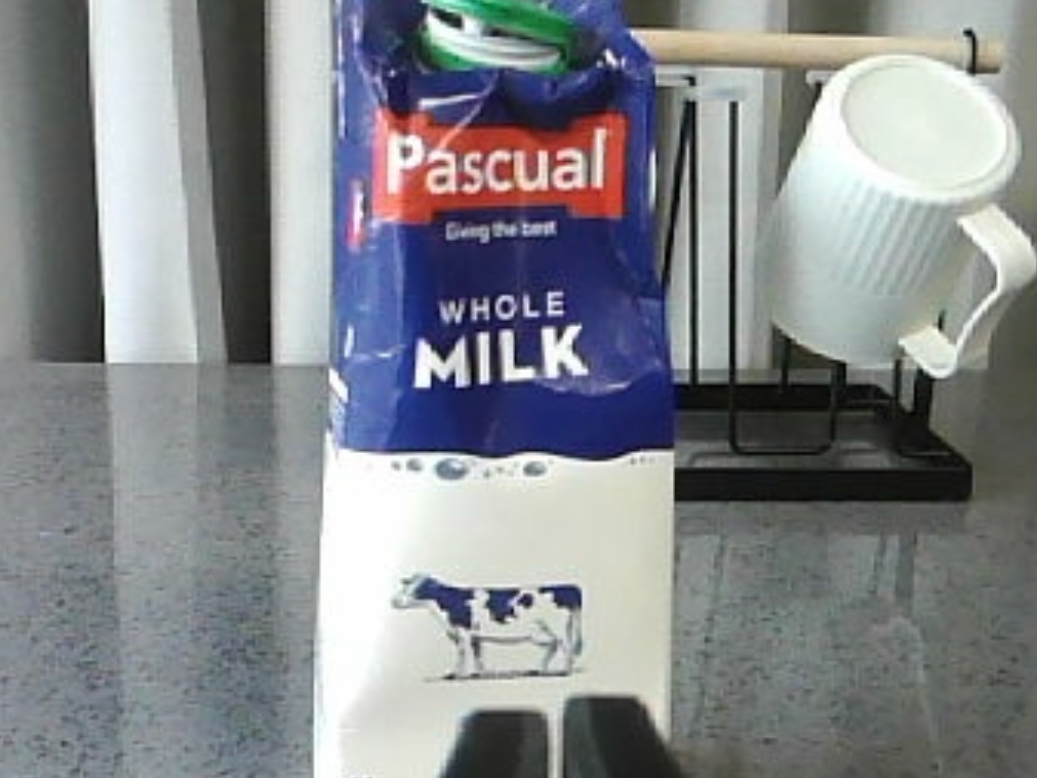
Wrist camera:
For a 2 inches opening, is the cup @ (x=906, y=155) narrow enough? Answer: No.
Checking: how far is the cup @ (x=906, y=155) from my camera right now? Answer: 54.7 centimetres, roughly.
